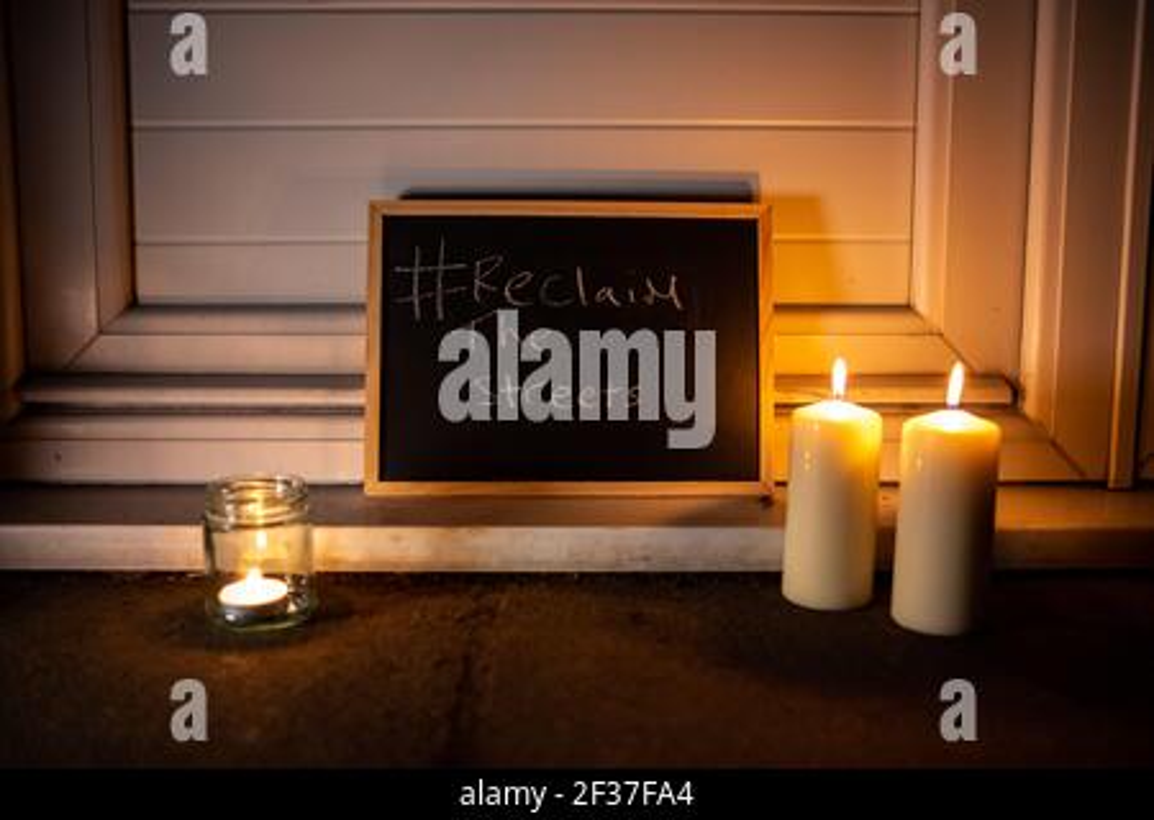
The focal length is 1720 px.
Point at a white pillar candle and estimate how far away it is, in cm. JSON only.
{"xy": [944, 518], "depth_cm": 112.1}
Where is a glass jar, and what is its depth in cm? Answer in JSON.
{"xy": [260, 552], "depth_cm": 117.0}
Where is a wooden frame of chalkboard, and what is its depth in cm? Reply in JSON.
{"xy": [529, 477], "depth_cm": 127.8}
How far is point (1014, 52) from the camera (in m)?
1.32
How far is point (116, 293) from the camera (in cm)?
133.6
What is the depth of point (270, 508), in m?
1.17
